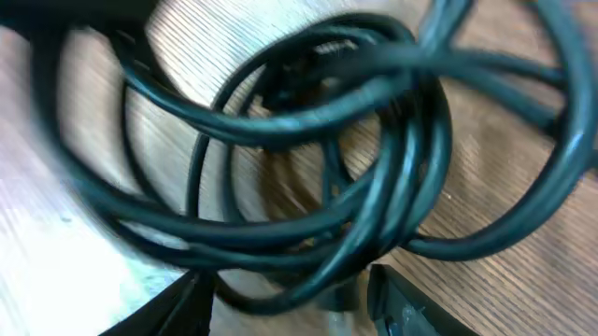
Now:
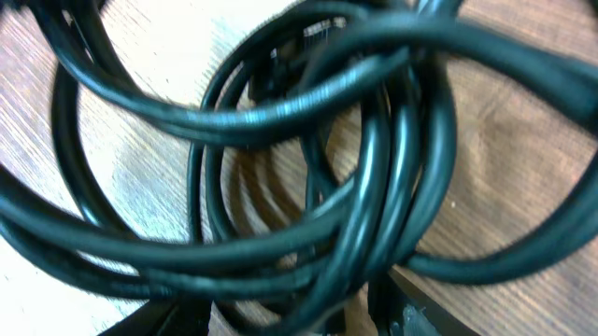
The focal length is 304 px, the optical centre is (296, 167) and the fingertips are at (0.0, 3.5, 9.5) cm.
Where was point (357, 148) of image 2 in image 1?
[368, 150]
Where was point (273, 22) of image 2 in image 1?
[289, 40]
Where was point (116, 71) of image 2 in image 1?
[167, 83]
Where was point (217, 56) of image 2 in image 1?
[233, 61]
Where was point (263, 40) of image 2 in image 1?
[279, 56]
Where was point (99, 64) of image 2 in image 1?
[154, 78]
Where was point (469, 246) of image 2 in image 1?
[460, 231]
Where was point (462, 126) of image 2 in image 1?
[457, 129]
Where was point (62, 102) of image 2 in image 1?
[118, 108]
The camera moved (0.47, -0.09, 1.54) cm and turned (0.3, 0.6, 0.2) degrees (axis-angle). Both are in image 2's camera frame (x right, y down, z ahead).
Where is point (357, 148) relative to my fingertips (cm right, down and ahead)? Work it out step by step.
Match in image 1: (368, 150)
Lens distortion: small
With the camera's turn undone = (368, 150) rotated by (-0.3, -0.6, -0.2) degrees = (365, 151)
Parallax in x = 365 - 357 = 8 px, too small to triangulate
Estimated depth ≈ 12.5 cm
Right of the camera = (x - centre x) * depth / focal length = (357 - 296) * 12.5 / 304 = 2.5 cm
Down from the camera = (y - centre y) * depth / focal length = (148 - 167) * 12.5 / 304 = -0.8 cm
Offset = (right, down, depth) - fingertips = (2.5, -0.8, 12.5) - (0.0, 3.5, 9.5) = (2.5, -4.3, 3.0) cm
Would the fingertips close on that exact spot? no
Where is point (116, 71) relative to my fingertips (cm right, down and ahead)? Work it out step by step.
Match in image 1: (167, 83)
Lens distortion: small
With the camera's turn undone = (167, 83) rotated by (-0.3, -0.6, -0.2) degrees = (163, 85)
Parallax in x = 163 - 116 = 47 px
Pixels from centre = 163 - 296 = -133 px
Depth = (focal length * move right - pixels from centre * move ahead) / parallax = (304 * 0.47 - (-133) * 1.54) / 47 = (142.88 - (-204.82)) / 47 = 347.7 / 47 = 7.4 cm
Right of the camera = (x - centre x) * depth / focal length = (116 - 296) * 7.4 / 304 = -4.4 cm
Down from the camera = (y - centre y) * depth / focal length = (71 - 167) * 7.4 / 304 = -2.3 cm
Offset = (right, down, depth) - fingertips = (-4.4, -2.3, 7.4) - (0.0, 3.5, 9.5) = (-4.4, -5.8, -2.1) cm
Would the fingertips close on that exact spot? no
